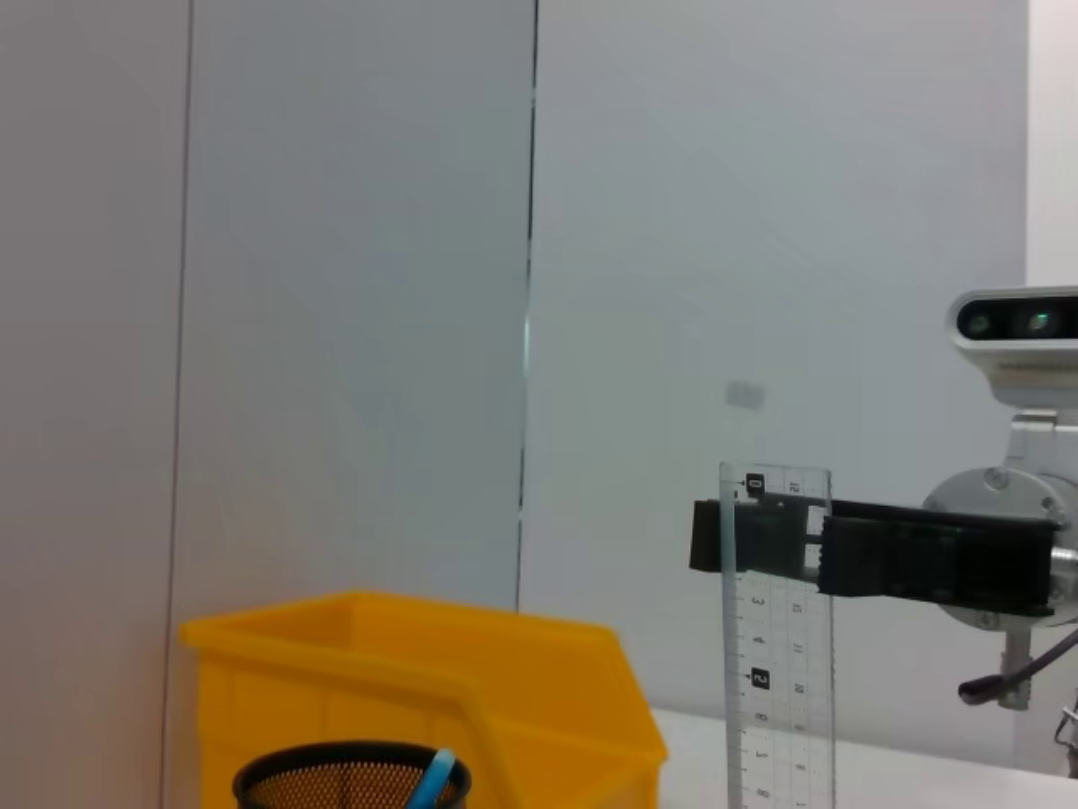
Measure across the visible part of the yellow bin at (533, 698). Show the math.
Real size ≈ 23.4 cm
Edges: (199, 701), (644, 701)
Apparent size = 644 - 199 = 445 px
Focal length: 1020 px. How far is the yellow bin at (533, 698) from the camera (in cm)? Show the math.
Distance = focal length * real size / apparent size = 1020 * 23.4 / 445 = 53.6 cm
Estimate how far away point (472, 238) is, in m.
0.857
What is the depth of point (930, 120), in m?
0.802
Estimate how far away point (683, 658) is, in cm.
87.1
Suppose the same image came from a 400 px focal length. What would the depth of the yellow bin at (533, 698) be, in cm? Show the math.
Distance = focal length * real size / apparent size = 400 * 23.4 / 445 = 21.0 cm
